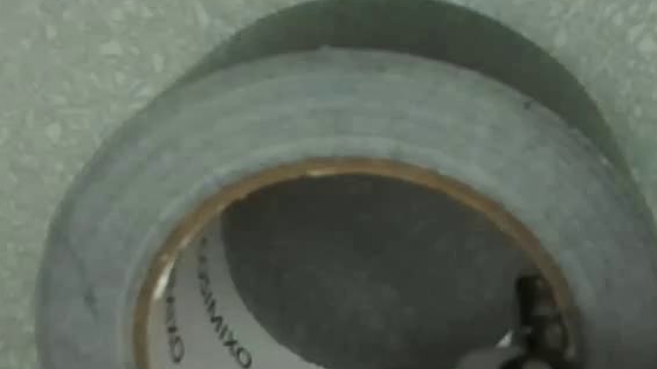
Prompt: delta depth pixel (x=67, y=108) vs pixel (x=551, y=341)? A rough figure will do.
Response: About 8 cm.

